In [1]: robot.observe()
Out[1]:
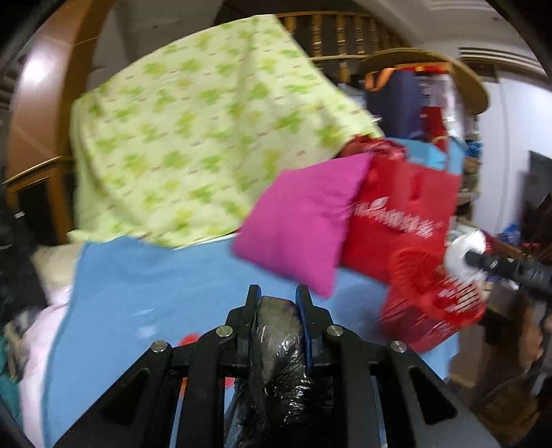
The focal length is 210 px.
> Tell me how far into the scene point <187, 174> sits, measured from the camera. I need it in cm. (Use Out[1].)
92.3
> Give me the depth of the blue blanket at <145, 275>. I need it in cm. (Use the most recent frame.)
52.6
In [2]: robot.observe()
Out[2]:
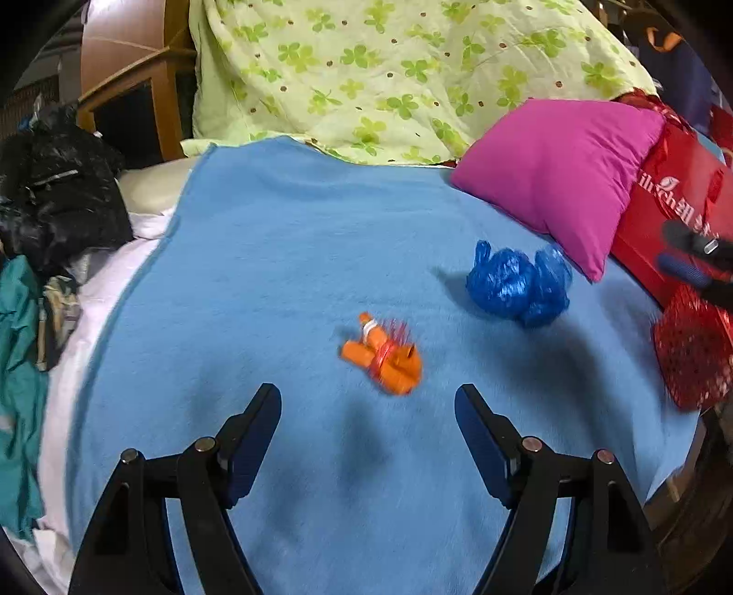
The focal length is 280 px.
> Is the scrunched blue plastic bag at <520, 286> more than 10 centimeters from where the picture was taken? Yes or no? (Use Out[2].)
Yes
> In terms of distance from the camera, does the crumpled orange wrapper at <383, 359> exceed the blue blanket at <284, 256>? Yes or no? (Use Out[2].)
No
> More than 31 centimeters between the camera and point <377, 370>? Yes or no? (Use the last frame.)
No
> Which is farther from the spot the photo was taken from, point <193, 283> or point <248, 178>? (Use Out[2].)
point <248, 178>
